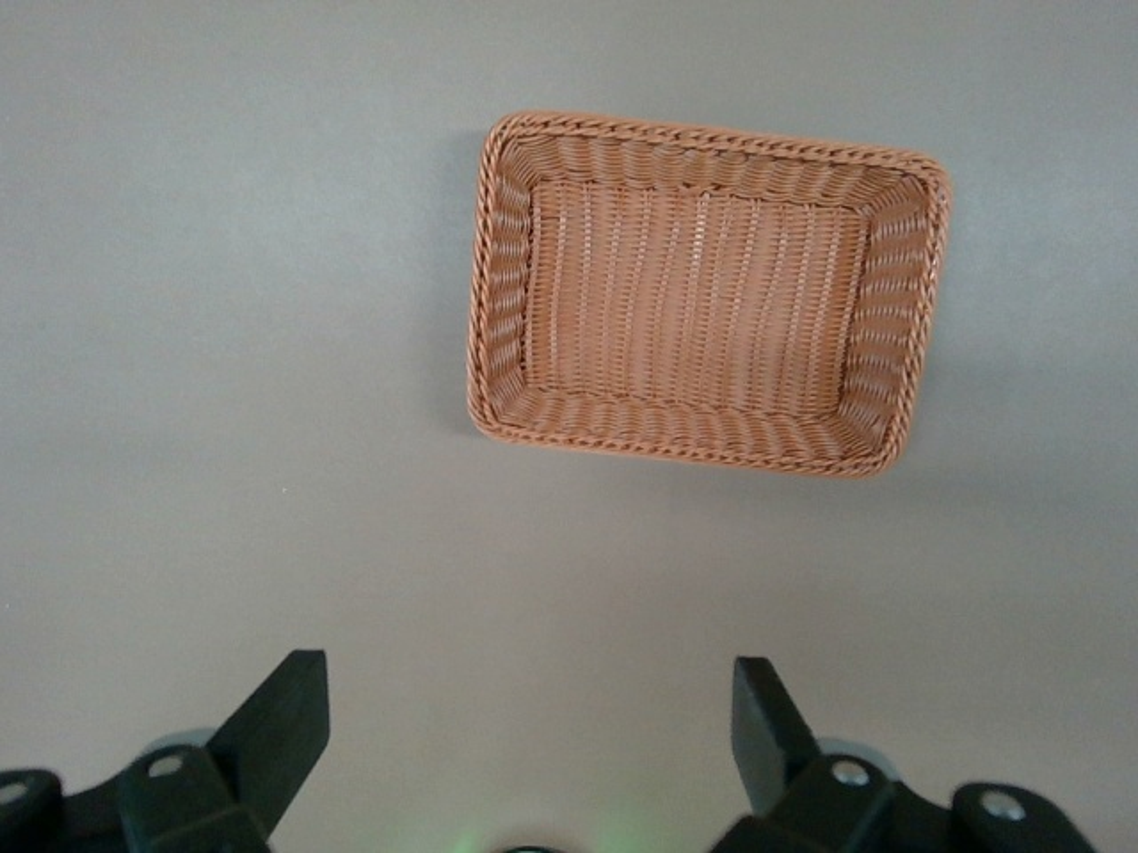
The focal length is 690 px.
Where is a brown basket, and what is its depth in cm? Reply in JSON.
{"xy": [701, 294], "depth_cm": 57.8}
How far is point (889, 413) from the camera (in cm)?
54.1
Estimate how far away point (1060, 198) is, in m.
0.56
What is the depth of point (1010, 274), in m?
0.57
